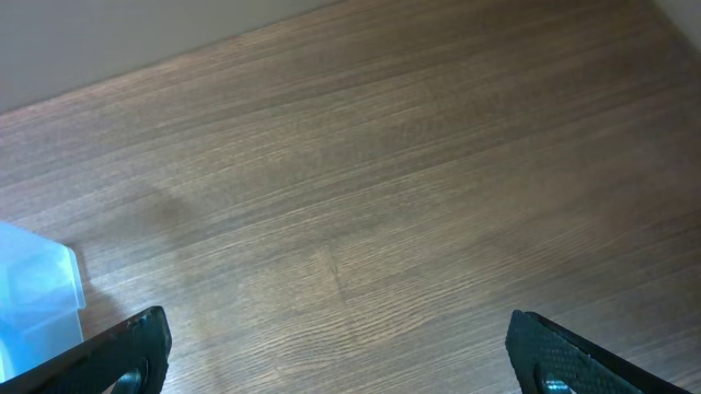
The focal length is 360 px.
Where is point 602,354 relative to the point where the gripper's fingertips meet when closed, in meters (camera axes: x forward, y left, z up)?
(-0.027, -0.049, 0.005)

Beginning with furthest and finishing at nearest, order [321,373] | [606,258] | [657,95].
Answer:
1. [657,95]
2. [606,258]
3. [321,373]

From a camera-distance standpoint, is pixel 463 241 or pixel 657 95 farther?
pixel 657 95

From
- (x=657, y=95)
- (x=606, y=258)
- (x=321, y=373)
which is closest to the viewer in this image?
(x=321, y=373)

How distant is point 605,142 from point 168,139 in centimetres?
47.7

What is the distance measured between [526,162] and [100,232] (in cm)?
44.7

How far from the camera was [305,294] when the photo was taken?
1.093 feet

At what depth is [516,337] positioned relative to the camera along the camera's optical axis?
0.092 m

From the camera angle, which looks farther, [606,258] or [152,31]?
[152,31]

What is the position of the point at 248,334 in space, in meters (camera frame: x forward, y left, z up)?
(0.323, 0.090, -0.127)

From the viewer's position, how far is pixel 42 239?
12.23 inches

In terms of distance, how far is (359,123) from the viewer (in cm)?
39.4

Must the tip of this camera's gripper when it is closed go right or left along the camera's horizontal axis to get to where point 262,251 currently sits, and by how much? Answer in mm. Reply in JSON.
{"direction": "left", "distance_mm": 83}

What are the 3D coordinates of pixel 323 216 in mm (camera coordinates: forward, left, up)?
(358, 24, -21)

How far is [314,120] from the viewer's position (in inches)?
15.60

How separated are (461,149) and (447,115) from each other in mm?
44

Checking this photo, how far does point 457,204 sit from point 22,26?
457 millimetres

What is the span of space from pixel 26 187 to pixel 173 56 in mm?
217

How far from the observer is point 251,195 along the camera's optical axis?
1.210 ft

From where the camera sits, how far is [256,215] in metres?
0.361

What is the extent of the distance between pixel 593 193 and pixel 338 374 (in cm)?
30.7

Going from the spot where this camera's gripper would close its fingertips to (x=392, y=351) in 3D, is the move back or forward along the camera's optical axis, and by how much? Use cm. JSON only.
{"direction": "forward", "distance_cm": 22.0}

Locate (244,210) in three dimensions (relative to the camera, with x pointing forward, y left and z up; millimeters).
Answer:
(363, 105, -15)

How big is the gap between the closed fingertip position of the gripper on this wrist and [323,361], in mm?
246

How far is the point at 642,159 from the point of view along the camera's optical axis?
1.212ft

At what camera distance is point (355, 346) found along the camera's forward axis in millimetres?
317

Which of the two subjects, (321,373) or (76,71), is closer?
(321,373)
